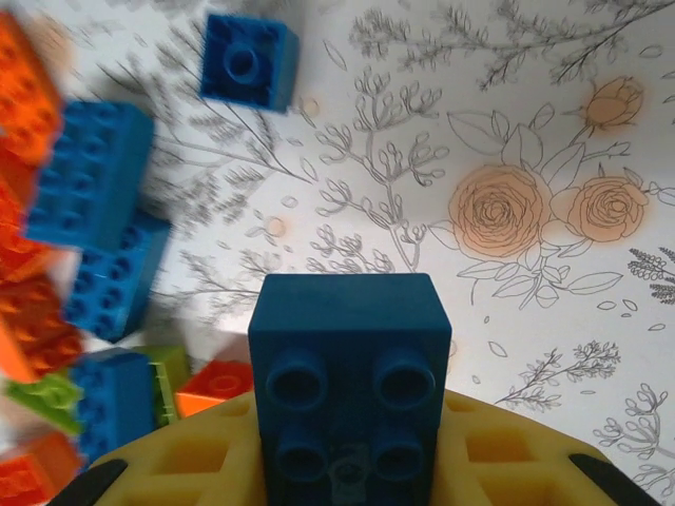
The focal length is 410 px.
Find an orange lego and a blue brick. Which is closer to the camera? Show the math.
Orange lego: at (38, 343), depth ~ 20.5 cm
Blue brick: at (350, 350), depth ~ 6.8 cm
Comparison: 6.8 < 20.5
Answer: blue brick
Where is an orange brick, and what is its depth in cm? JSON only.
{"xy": [29, 95], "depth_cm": 18.8}
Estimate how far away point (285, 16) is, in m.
0.168
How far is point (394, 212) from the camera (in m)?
0.178
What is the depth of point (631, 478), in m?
0.056
